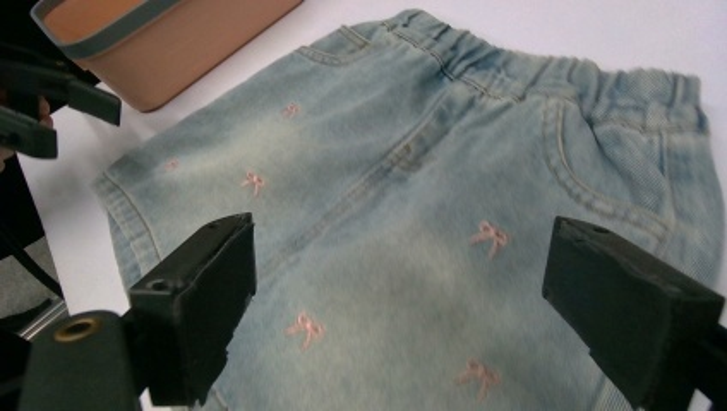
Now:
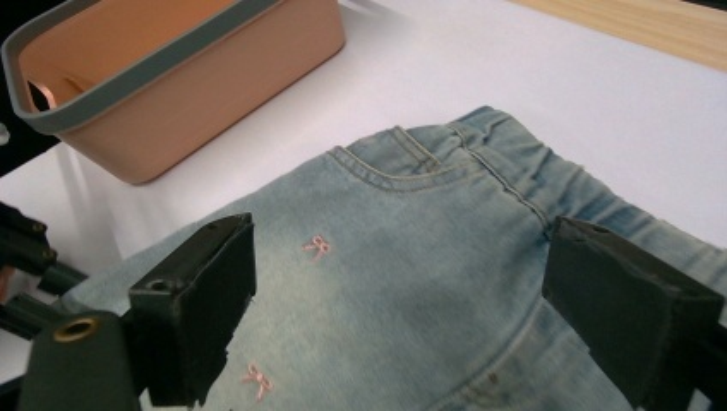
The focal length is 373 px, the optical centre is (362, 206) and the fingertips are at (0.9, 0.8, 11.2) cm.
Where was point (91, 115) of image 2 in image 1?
[109, 45]
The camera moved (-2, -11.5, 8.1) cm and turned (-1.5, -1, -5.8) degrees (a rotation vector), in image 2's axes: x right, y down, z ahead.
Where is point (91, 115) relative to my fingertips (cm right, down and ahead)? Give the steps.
Same point in image 1: (109, 45)
Lens distortion: small
Corrected for the turn = (109, 45) rotated by (1.5, 1, 5.8) degrees = (133, 11)
Shift in y = 11 - 115 = -104 px
Pixels from centre = 11 - 206 = -195 px
Depth = (focal length · move down - pixels from centre · move ahead) / shift = (373 · (-11.5) - (-195) · 8.1) / (-104) = (-4289.5 - (-1579.5)) / (-104) = -2710 / (-104) = 26.1 cm
Right of the camera ≈ -19.1 cm
Down from the camera ≈ -6.5 cm
Offset = (right, down, depth) - fingertips = (-19.1, -6.5, 26.1) - (0.9, 0.8, 11.2) = (-20.0, -7.3, 14.9) cm
Between the fingers? no
